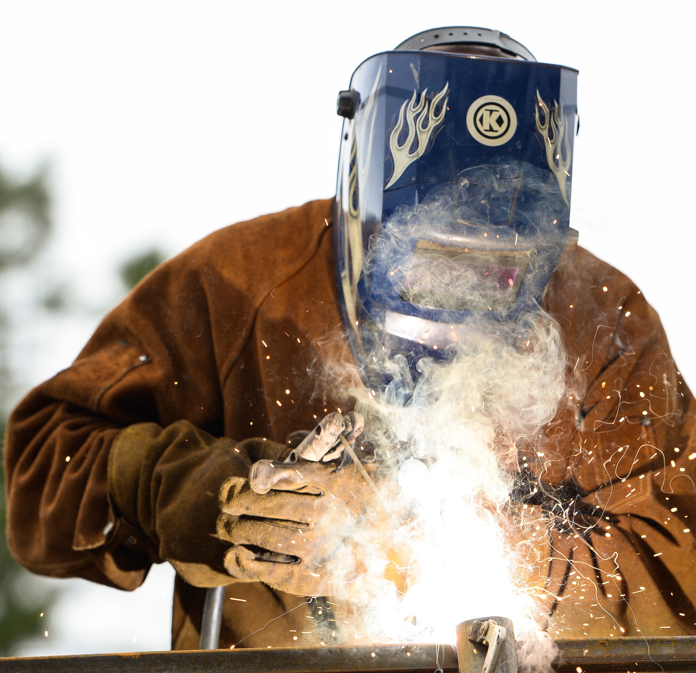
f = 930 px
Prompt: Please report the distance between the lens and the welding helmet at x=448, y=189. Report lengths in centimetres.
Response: roughly 87.0 centimetres

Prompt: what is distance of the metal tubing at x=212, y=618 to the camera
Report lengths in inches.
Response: roughly 36.1 inches

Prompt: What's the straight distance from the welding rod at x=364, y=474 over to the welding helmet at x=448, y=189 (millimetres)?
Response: roughly 278 millimetres

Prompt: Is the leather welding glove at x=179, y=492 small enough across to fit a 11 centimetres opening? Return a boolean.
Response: false

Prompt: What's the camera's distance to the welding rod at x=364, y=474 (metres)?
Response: roughly 0.866 metres

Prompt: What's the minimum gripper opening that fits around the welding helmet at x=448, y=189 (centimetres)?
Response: roughly 22.9 centimetres

